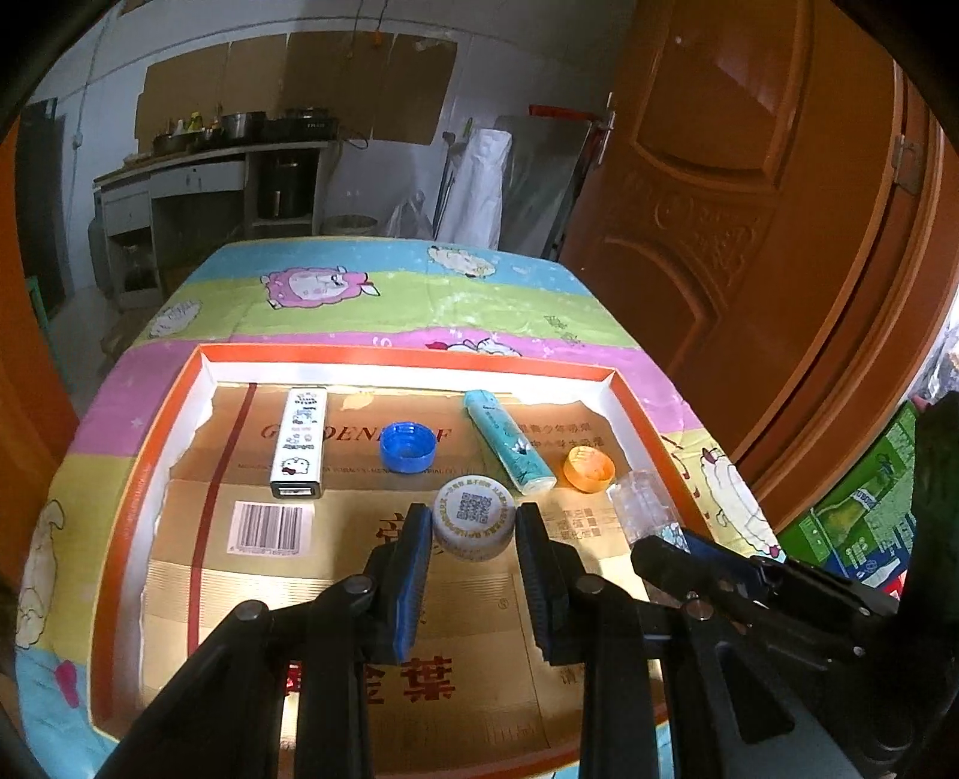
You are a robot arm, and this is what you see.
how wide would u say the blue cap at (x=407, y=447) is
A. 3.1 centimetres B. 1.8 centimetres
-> A
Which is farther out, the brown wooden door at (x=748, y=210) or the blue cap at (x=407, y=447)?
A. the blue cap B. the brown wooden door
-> B
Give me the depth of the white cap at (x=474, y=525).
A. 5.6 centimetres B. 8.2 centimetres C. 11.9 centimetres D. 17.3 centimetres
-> C
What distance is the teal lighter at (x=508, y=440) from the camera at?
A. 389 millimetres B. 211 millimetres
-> B
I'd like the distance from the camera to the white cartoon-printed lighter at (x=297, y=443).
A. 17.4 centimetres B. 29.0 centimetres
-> A
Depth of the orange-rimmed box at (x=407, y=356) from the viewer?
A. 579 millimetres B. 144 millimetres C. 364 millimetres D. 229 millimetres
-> D
